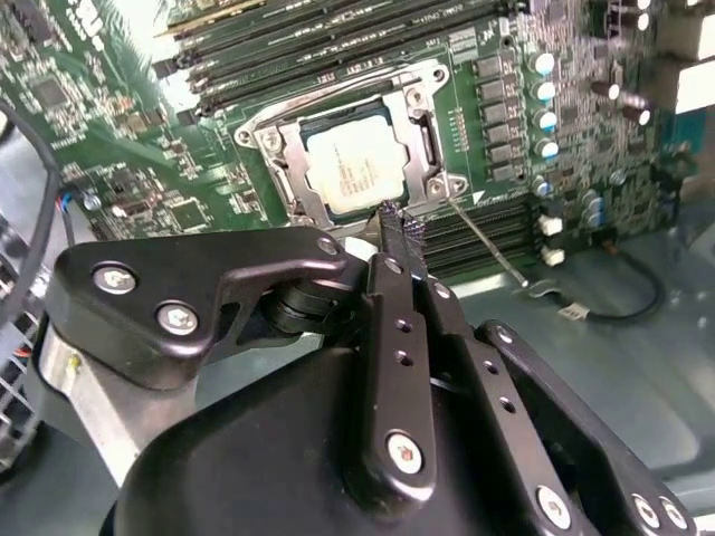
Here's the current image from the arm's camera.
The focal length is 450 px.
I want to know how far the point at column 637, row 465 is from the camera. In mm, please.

Estimated at 88 millimeters.

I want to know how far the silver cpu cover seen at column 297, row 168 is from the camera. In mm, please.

Estimated at 213 millimeters.

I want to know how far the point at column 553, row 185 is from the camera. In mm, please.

Estimated at 232 millimeters.

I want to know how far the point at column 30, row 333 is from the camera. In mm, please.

Estimated at 251 millimeters.

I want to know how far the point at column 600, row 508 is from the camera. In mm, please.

Estimated at 80 millimeters.

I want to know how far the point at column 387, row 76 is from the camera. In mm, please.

Estimated at 197 millimeters.

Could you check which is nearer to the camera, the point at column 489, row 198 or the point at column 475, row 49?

The point at column 475, row 49 is closer.

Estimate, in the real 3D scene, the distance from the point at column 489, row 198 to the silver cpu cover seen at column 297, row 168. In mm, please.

Just about 101 millimeters.

